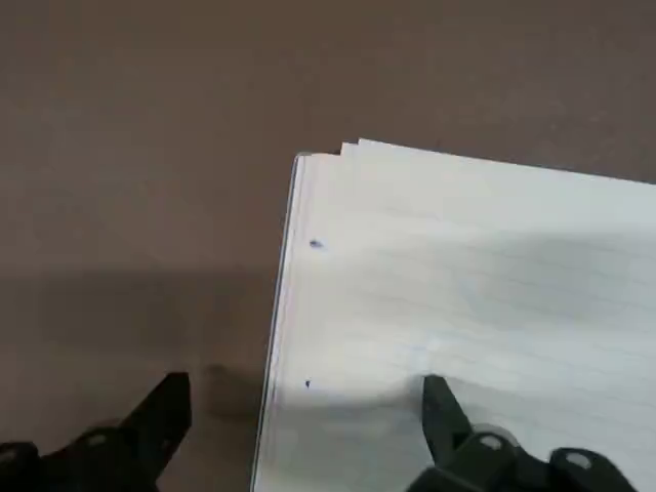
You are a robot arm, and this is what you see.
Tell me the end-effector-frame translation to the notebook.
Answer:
6.8 centimeters right / 4.3 centimeters up / 0.8 centimeters back
